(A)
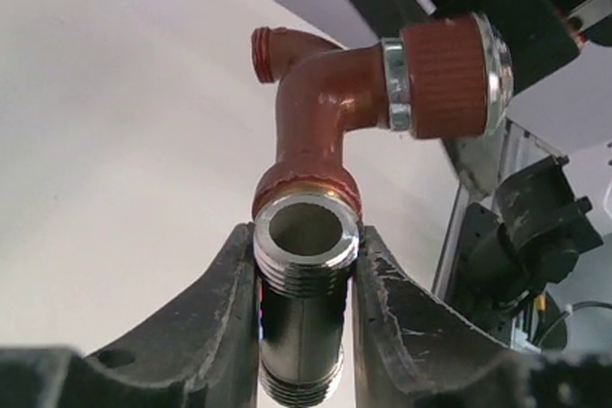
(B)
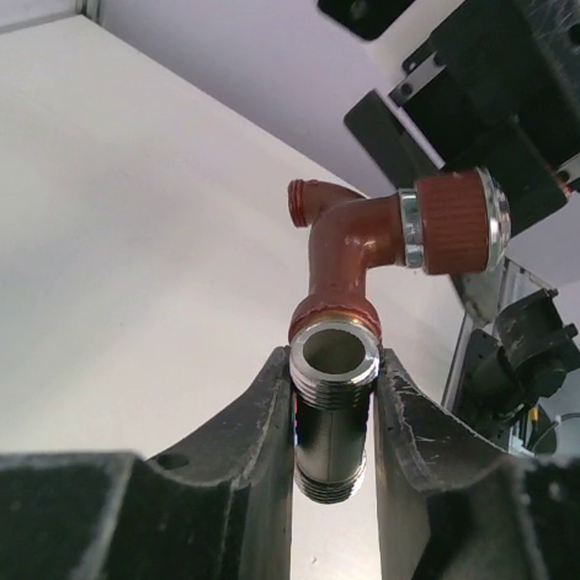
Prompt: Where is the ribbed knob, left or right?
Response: Right.

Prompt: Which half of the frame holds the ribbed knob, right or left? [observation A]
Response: Right.

